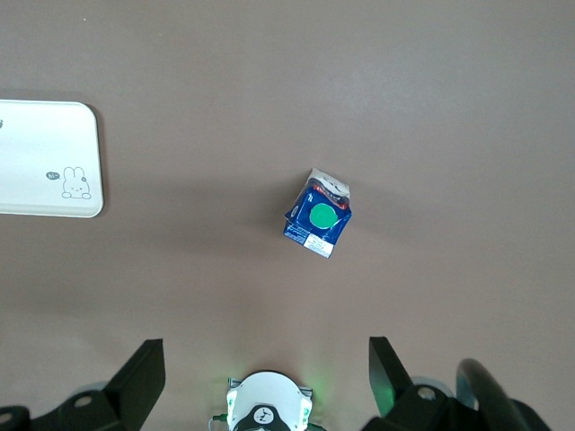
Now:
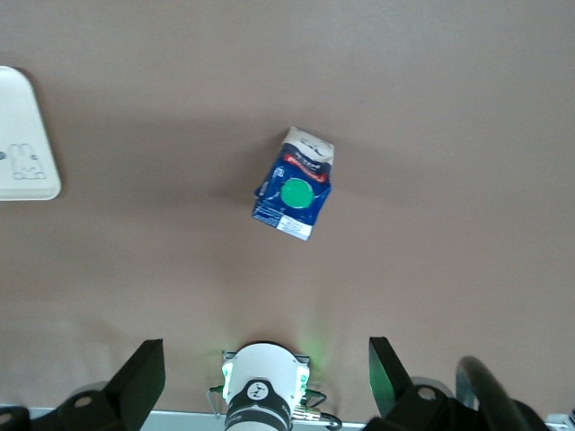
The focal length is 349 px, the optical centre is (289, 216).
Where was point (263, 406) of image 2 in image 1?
[269, 429]
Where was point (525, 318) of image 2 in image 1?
[520, 360]
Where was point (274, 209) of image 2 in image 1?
[303, 228]
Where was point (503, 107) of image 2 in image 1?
[493, 163]
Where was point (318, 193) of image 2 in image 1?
[341, 217]
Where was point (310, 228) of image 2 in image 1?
[332, 247]
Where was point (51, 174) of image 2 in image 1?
[96, 195]
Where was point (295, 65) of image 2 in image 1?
[320, 118]
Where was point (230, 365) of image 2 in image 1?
[235, 392]
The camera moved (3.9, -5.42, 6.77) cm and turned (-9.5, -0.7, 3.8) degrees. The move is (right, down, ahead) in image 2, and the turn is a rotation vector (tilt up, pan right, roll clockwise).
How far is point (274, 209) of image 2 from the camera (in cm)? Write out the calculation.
Match in image 1: (303, 228)
Lens distortion: small
Without the rotation = (303, 228) rotated by (9.5, 0.7, -3.8) degrees = (306, 169)
Disparity in y = 169 − 209 = -40 px
Pixels from centre = 169 − 216 = -47 px
Depth = (focal length × move down − pixels from centre × move ahead) / disparity = (349 × (-5.42) − (-47) × 6.77) / (-40) = (-1891.58 − (-318.19)) / (-40) = -1573.39 / (-40) = 39.3 cm
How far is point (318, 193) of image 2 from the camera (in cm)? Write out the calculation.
Match in image 1: (341, 217)
Lens distortion: small
Without the rotation = (341, 217) rotated by (9.5, 0.7, -3.8) degrees = (344, 155)
Disparity in y = 155 − 193 = -38 px
Pixels from centre = 155 − 216 = -61 px
Depth = (focal length × move down − pixels from centre × move ahead) / disparity = (349 × (-5.42) − (-61) × 6.77) / (-38) = (-1891.58 − (-412.97)) / (-38) = -1478.61 / (-38) = 38.9 cm
